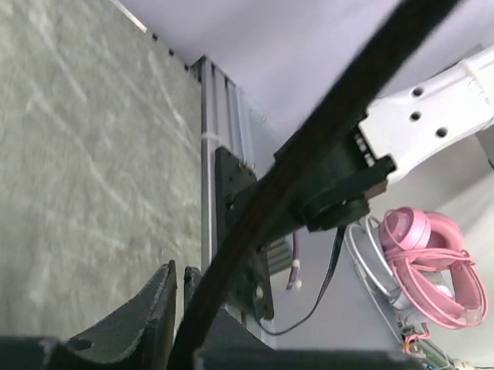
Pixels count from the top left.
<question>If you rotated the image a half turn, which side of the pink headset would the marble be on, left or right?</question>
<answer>Right.</answer>
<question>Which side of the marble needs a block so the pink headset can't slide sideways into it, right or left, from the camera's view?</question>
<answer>Right.</answer>
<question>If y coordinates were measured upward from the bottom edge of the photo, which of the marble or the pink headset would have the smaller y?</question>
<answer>The pink headset.</answer>
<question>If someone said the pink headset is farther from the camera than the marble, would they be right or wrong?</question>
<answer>Right.</answer>
